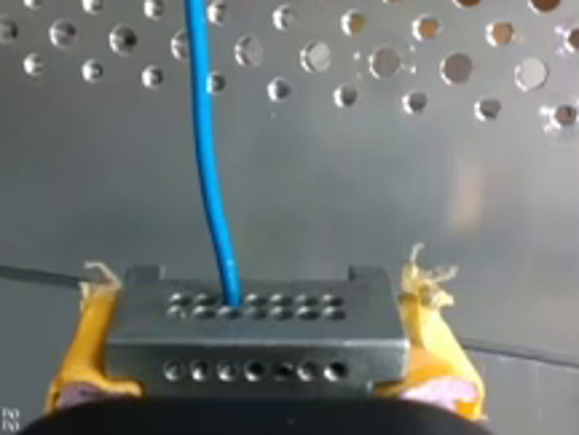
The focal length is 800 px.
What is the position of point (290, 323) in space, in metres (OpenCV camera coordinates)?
(0.000, 0.016, 0.119)

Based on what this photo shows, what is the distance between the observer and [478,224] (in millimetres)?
237

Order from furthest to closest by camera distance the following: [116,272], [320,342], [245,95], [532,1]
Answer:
1. [116,272]
2. [245,95]
3. [532,1]
4. [320,342]

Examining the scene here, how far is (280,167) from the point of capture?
0.808ft

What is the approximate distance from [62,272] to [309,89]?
0.104 meters

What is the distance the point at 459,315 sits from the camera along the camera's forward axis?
9.59 inches

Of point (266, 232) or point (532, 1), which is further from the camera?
point (266, 232)

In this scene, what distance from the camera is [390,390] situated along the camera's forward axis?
4.65 inches

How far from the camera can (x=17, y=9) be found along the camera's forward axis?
0.254 m

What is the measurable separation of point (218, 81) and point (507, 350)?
0.119 metres

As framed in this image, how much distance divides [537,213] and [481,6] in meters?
0.060

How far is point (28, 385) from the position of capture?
28.0cm

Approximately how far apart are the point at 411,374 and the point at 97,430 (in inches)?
2.11

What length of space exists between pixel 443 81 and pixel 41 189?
13.3cm

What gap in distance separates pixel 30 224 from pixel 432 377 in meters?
0.186

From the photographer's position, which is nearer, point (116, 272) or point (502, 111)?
point (502, 111)

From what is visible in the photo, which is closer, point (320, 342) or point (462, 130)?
point (320, 342)

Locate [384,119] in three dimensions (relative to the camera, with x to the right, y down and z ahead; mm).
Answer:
(28, -28, 237)

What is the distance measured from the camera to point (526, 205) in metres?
0.234

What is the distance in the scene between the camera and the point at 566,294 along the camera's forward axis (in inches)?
9.30

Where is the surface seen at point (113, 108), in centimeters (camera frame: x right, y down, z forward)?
(-5.5, -3.4, 25.4)

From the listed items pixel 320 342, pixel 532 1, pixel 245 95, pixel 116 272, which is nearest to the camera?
pixel 320 342

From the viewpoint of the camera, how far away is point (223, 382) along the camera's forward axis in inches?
4.64
